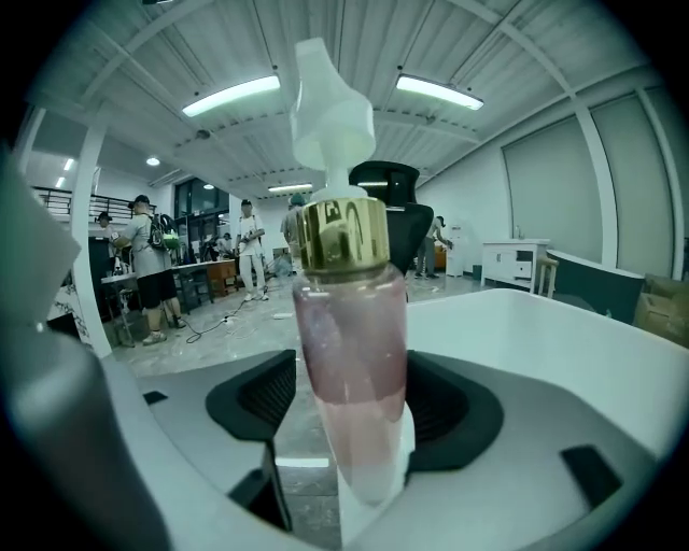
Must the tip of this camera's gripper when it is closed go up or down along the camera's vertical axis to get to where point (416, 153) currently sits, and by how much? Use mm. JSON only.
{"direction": "up", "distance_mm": 2821}

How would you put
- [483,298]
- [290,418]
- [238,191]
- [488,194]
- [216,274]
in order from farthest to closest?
1. [238,191]
2. [216,274]
3. [488,194]
4. [290,418]
5. [483,298]

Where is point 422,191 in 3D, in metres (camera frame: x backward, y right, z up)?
(-4.516, 2.351, 2.595)

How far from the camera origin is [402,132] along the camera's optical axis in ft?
7.793

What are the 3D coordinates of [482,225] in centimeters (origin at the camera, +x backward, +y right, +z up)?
(-265.7, 273.1, 97.6)

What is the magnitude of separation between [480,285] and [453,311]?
2788 mm

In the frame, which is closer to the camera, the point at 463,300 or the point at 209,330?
the point at 463,300

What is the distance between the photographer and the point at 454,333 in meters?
0.340

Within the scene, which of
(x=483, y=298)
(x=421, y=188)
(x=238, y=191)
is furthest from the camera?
(x=421, y=188)

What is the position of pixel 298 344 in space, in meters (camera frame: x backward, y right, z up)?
(-1.273, -0.409, -0.600)

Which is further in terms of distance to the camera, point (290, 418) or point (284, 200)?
point (284, 200)

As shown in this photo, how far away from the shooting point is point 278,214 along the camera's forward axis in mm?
4857

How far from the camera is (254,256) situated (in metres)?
2.609

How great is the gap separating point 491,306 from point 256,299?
307.6 cm

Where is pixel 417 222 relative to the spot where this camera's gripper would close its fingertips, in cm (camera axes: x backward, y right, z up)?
(-52.3, 29.7, 26.7)

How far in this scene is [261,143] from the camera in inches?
91.41

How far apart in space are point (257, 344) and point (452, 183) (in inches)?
190.23

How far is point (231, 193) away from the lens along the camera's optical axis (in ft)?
12.391

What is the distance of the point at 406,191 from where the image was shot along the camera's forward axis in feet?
1.811

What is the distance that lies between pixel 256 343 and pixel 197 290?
244.7 cm

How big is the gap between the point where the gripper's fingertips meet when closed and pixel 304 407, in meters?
0.878

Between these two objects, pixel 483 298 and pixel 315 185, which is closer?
pixel 483 298

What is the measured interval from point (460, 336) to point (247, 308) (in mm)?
2639

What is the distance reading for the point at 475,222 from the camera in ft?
9.291

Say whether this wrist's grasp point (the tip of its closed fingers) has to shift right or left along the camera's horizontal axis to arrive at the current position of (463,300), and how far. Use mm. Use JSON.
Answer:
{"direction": "right", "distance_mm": 390}

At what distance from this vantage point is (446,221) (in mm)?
3709

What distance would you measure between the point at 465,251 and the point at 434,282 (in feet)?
3.929
